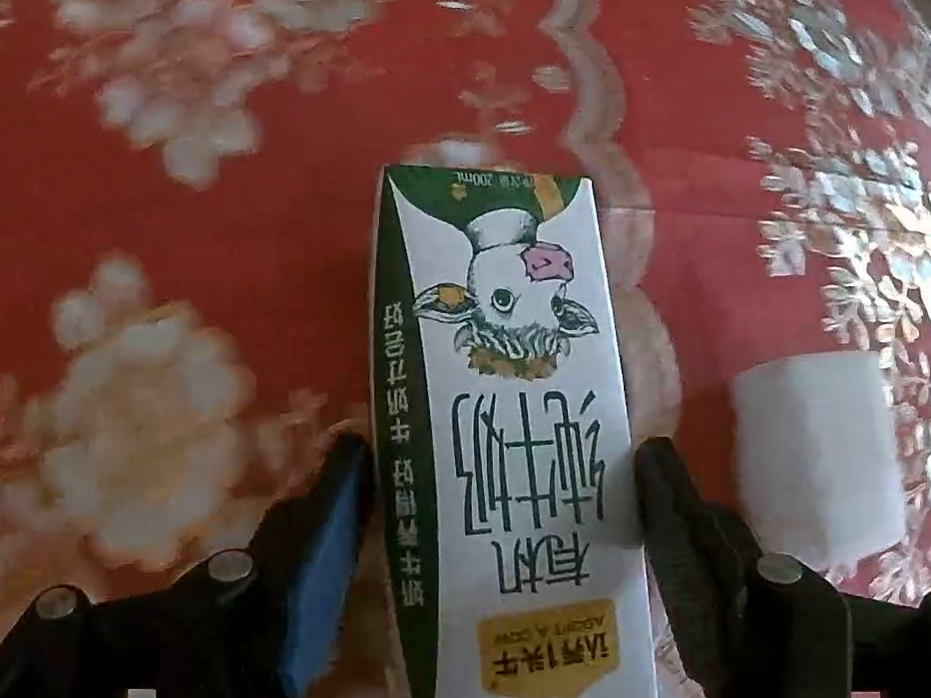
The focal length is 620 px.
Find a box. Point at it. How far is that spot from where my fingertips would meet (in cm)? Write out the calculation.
Where the fingertips would meet: at (502, 466), depth ≈ 13.1 cm
Box: at (520, 609), depth ≈ 9.8 cm
Forward = object depth - fingertip depth = 9.8 - 13.1 = -3.3 cm
Right of the fingertips ≈ 0.3 cm
Down from the fingertips ≈ 1.8 cm
Total distance = √(forward² + right² + down²) = √((-3.3)² + 0.3² + 1.8²) = 3.8 cm
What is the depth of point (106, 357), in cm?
13.0
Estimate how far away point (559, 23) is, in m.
0.204
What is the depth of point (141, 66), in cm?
15.8
